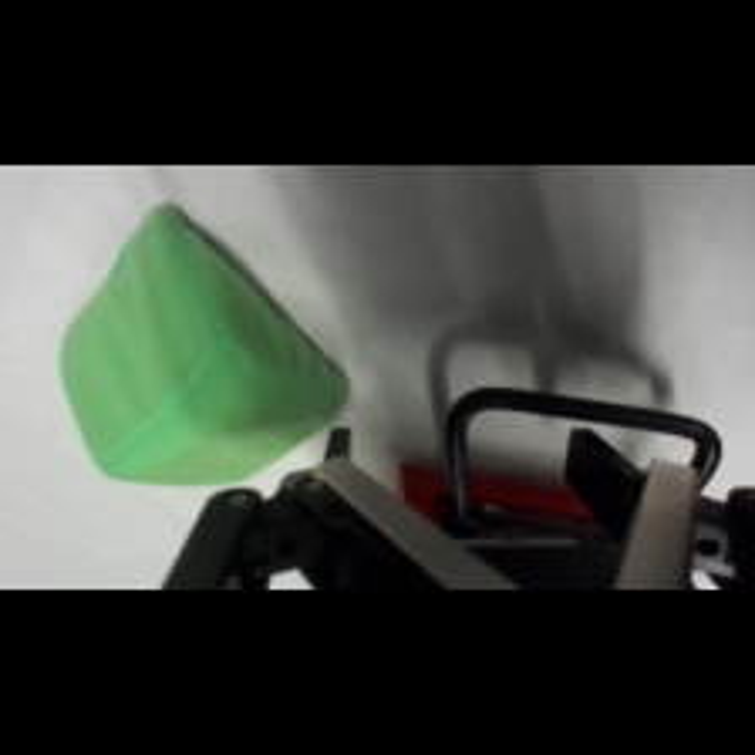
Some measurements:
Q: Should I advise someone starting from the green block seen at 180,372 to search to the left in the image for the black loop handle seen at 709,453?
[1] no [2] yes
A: [1]
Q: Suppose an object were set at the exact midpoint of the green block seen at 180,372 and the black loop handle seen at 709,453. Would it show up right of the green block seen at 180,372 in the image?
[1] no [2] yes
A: [2]
